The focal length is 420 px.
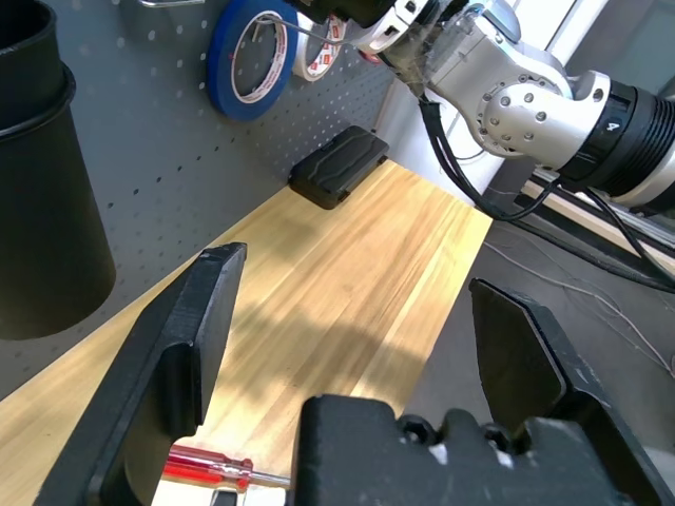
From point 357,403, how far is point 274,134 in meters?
0.464

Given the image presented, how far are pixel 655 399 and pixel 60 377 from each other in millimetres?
1758

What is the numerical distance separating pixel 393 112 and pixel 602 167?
0.803m

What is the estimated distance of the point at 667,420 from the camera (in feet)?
4.503

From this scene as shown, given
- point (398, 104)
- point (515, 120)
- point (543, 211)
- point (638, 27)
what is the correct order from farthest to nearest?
1. point (543, 211)
2. point (638, 27)
3. point (398, 104)
4. point (515, 120)

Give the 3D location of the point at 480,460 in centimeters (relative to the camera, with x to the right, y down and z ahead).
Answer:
(2.1, 2.9, 5.9)

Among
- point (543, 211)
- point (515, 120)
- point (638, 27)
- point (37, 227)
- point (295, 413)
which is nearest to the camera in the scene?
point (37, 227)

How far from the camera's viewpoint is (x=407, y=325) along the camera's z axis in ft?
1.650

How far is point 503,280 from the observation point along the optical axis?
5.362 feet

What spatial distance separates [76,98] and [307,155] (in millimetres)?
385

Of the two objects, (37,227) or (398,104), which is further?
(398,104)

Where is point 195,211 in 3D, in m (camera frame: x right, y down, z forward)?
(-0.141, -0.044, 0.427)

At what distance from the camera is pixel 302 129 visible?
554 mm

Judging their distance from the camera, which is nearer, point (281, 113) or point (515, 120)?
point (515, 120)

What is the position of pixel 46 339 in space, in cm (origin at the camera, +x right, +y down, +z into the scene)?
(-23.6, 7.1, 34.3)

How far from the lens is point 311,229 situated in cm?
57.8

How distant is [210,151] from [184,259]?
0.129 metres

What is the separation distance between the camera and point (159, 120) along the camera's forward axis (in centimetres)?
32.2

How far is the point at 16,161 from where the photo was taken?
0.437 ft

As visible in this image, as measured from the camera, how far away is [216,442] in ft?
1.192

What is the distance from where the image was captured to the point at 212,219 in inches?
18.44

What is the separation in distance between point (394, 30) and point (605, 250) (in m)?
2.103

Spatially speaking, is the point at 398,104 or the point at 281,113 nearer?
the point at 281,113
